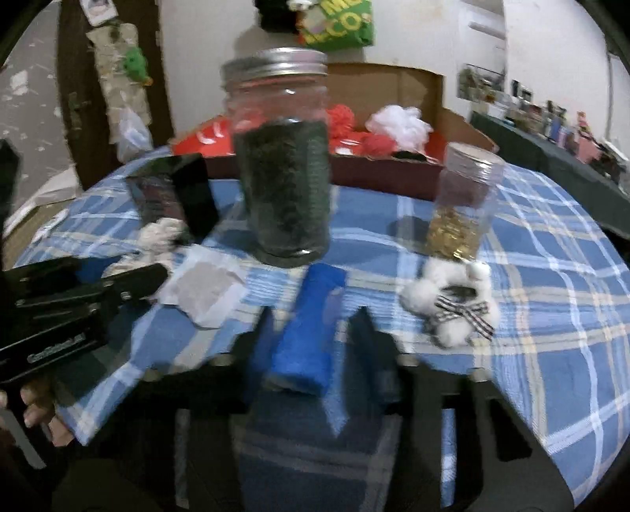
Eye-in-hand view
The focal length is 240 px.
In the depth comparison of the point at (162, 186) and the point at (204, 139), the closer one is the point at (162, 186).
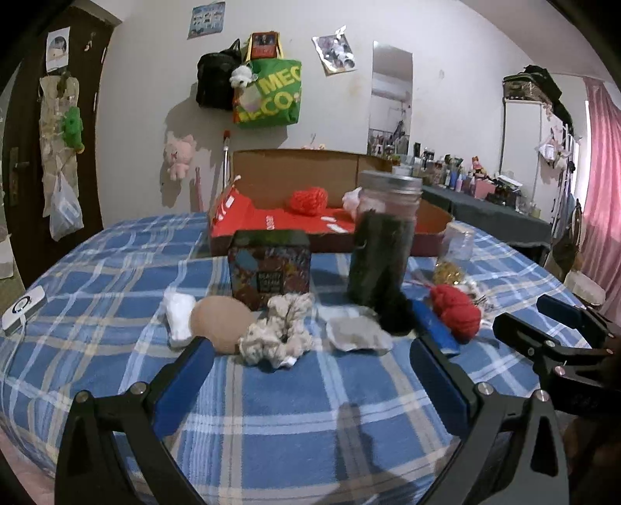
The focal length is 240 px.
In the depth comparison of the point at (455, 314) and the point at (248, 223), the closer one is the point at (455, 314).
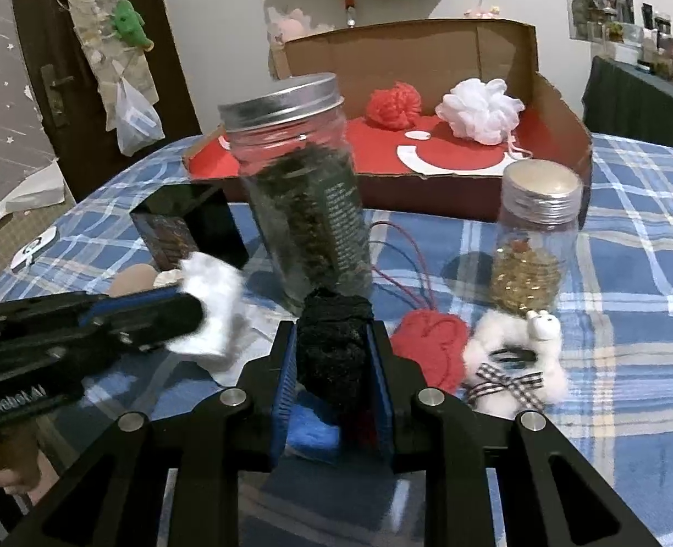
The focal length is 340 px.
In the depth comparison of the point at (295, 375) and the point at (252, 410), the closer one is the point at (252, 410).
